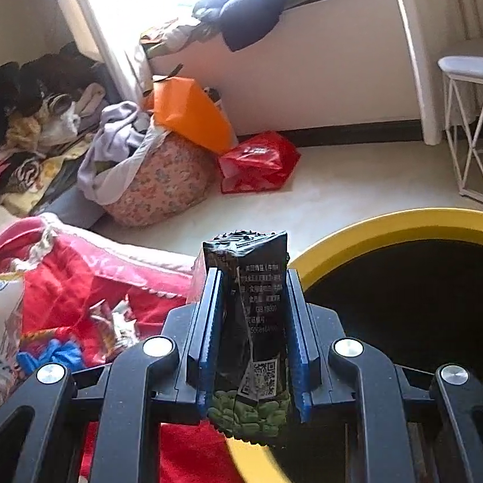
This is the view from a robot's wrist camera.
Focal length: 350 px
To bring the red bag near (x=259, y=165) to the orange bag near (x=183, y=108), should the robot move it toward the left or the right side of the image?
Left.
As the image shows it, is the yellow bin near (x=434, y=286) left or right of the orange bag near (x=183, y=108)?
Right.
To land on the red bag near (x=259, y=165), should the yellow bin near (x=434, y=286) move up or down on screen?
Up.
